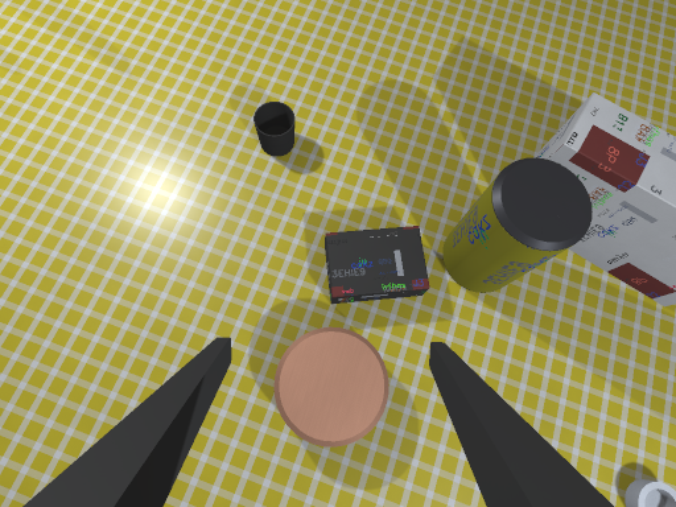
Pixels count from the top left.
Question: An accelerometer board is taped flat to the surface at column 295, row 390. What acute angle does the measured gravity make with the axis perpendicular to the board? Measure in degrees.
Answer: roughly 0 deg

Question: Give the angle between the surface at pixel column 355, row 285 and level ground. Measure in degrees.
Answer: roughly 0 deg

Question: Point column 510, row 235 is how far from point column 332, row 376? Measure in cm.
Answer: roughly 15.9 centimeters

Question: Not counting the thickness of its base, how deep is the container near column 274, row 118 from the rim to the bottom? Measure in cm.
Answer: roughly 3.3 centimeters

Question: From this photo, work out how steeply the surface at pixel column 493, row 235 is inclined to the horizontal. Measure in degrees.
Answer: roughly 90 deg

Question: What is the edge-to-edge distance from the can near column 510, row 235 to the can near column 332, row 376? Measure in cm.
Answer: roughly 9.6 centimeters

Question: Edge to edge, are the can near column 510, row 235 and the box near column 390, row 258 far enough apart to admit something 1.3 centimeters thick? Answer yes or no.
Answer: yes

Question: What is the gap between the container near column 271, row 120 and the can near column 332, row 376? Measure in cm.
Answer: roughly 16.9 centimeters

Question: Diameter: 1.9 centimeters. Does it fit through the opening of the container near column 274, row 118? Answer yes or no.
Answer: yes

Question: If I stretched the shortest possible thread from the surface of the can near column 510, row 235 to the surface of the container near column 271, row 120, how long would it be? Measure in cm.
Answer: roughly 16.5 centimeters

